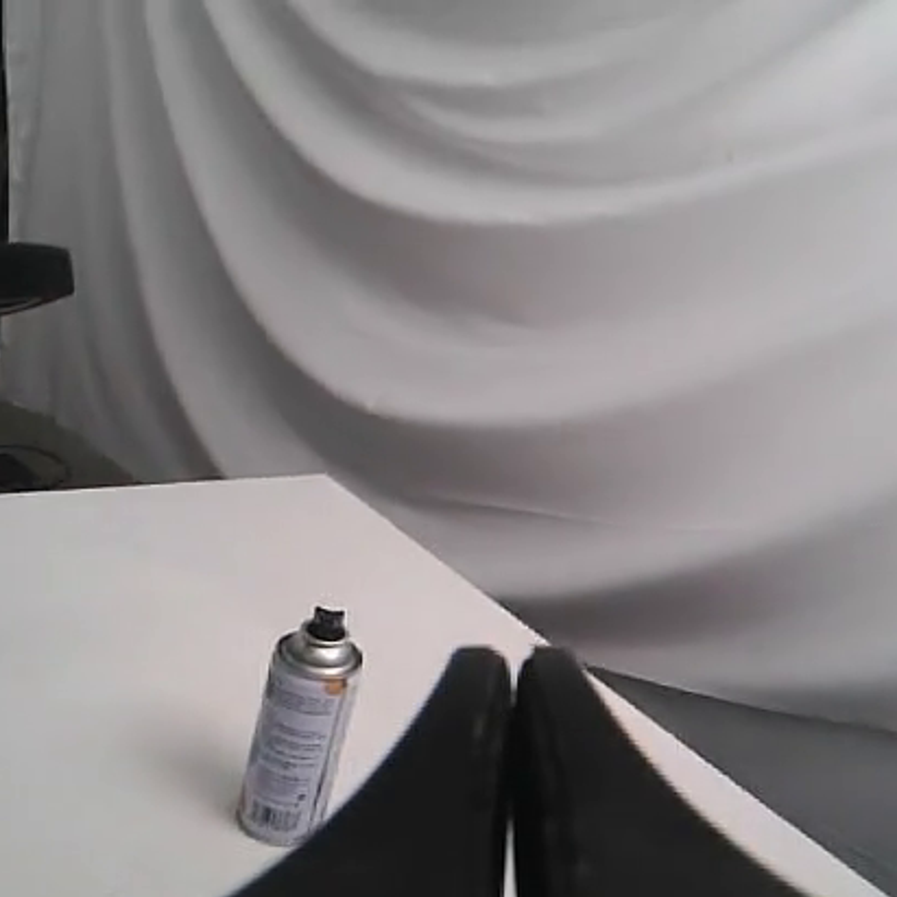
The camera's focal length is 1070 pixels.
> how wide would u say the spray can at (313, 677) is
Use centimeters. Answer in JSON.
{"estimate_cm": 5.7}
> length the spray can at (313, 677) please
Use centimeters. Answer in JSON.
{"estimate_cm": 16.5}
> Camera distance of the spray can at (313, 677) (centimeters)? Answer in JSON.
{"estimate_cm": 70.1}
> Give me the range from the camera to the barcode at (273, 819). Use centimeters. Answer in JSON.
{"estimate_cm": 73.1}
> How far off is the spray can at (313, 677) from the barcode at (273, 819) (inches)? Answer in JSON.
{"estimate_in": 4.3}
